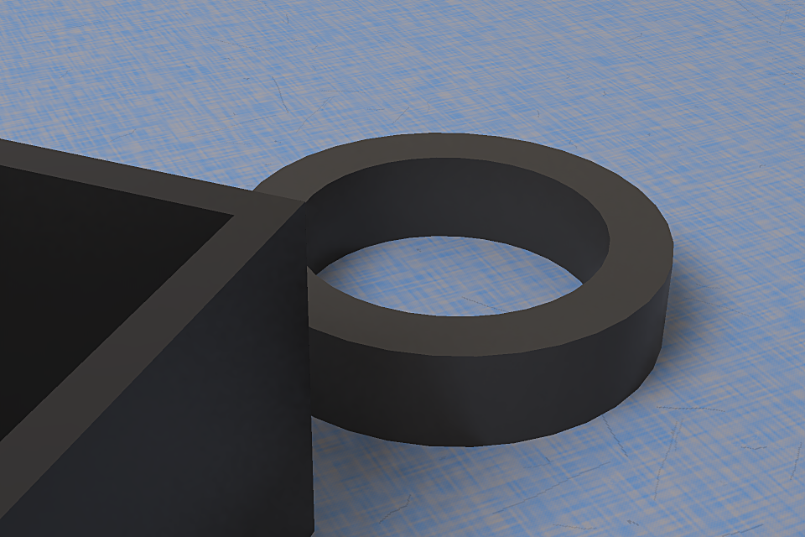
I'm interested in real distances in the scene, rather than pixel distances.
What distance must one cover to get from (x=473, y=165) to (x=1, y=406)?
0.14 meters

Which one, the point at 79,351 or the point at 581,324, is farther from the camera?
the point at 581,324

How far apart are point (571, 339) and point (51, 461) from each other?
14.1 cm

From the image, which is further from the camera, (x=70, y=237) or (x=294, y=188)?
(x=294, y=188)

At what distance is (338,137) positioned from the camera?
0.43 meters

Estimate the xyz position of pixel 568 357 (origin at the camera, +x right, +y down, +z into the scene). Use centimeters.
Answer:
(3.5, 1.9, 29.2)

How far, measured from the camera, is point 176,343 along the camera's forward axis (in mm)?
201

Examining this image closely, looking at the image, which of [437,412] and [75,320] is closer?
[75,320]

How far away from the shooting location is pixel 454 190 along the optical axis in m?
0.37

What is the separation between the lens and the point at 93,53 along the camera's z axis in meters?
0.48

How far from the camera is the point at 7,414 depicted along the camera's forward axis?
27.9 centimetres

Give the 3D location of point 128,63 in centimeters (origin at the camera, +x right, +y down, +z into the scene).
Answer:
(-9.4, -7.1, 47.4)

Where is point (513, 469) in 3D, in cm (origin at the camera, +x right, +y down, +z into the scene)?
(2.4, 4.3, 29.1)

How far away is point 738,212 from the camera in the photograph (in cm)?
38.8

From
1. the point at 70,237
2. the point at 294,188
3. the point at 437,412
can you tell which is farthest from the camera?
the point at 294,188

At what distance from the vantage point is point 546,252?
0.36 meters

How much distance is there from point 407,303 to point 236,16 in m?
0.20

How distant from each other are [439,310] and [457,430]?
2.14 inches

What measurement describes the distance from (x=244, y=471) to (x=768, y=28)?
0.34 meters

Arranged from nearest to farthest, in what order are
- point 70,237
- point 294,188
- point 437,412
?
point 70,237, point 437,412, point 294,188

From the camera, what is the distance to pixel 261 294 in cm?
22.6

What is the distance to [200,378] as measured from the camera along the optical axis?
21.1 cm

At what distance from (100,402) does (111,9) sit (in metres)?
0.36
